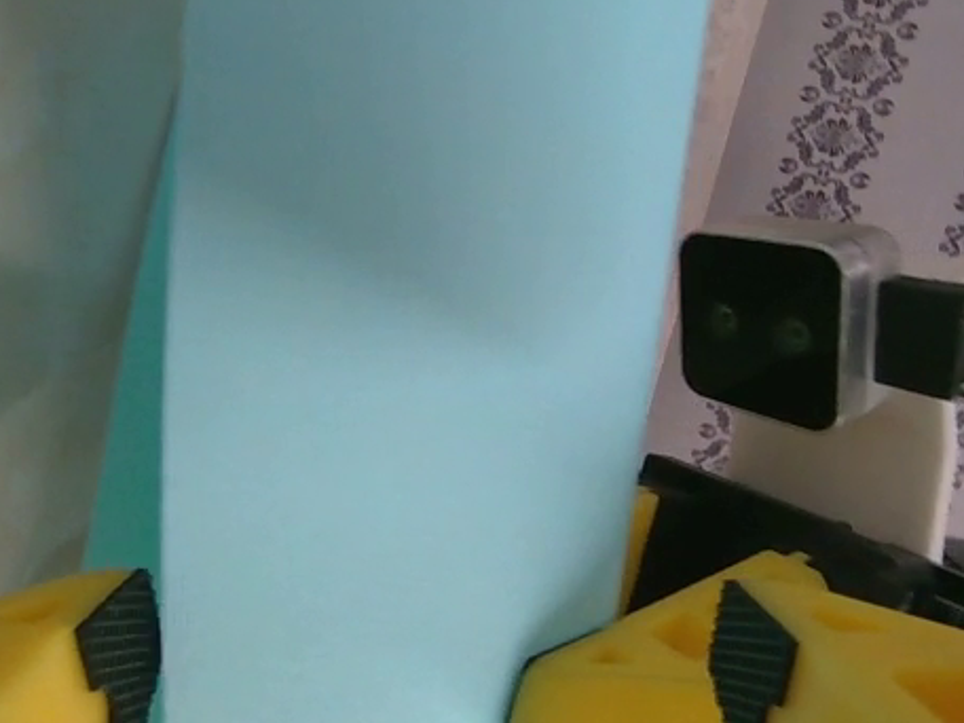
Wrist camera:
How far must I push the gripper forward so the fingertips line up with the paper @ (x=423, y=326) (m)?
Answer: 0.02m
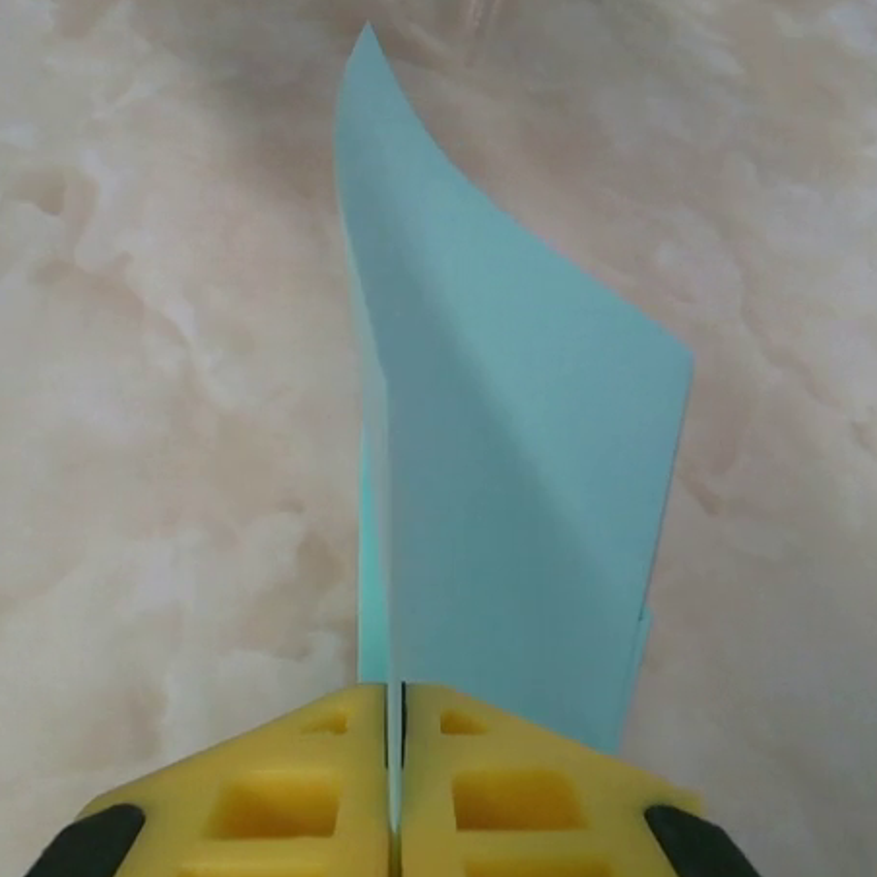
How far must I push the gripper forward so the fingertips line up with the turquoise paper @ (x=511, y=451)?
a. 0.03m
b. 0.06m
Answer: b
